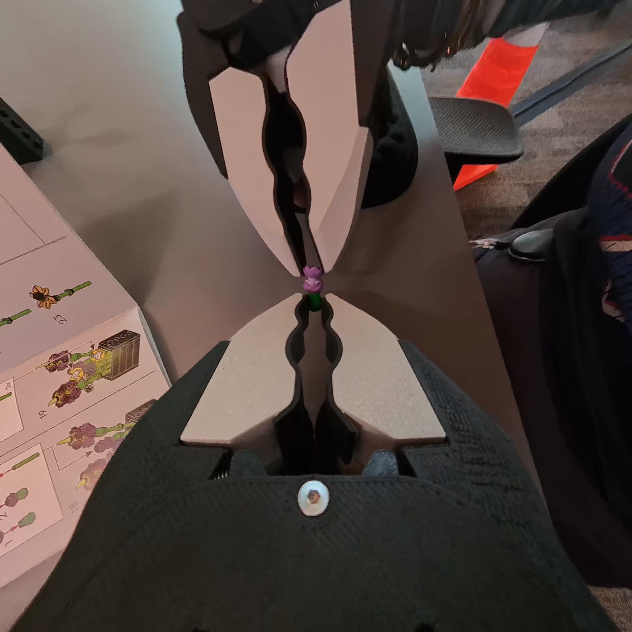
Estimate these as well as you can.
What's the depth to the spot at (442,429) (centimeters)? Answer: 6.5 centimetres
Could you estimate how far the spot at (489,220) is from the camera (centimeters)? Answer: 105.0 centimetres
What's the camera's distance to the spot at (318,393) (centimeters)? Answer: 15.1 centimetres
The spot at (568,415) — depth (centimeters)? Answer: 14.7 centimetres
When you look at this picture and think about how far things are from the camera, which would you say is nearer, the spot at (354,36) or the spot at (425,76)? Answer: The spot at (354,36)
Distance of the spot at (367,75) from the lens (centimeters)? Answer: 9.2 centimetres
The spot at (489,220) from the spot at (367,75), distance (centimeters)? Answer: 120.5 centimetres
